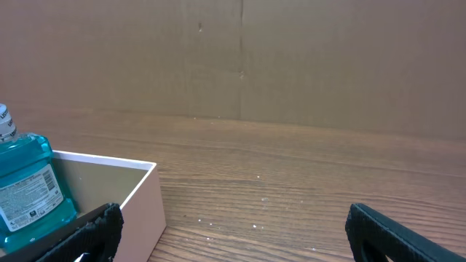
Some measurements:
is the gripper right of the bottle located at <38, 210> yes
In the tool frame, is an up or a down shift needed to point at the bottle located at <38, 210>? Down.
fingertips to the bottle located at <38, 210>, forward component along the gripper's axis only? Approx. 13.4 centimetres.
